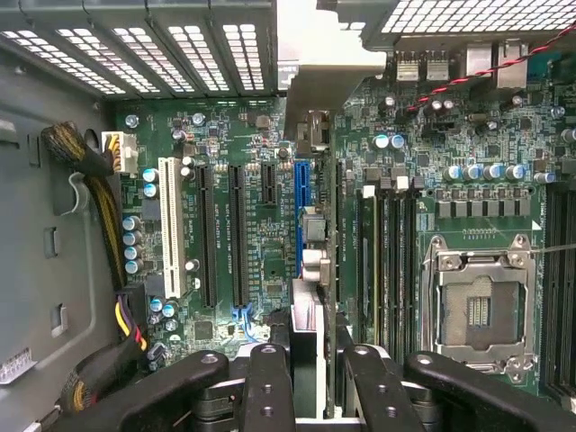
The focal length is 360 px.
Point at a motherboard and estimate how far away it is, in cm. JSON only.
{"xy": [443, 184], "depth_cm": 22.7}
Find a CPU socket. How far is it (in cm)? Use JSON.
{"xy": [479, 292], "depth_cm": 23.1}
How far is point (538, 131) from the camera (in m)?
0.23
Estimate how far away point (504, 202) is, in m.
0.22
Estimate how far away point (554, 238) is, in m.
0.23
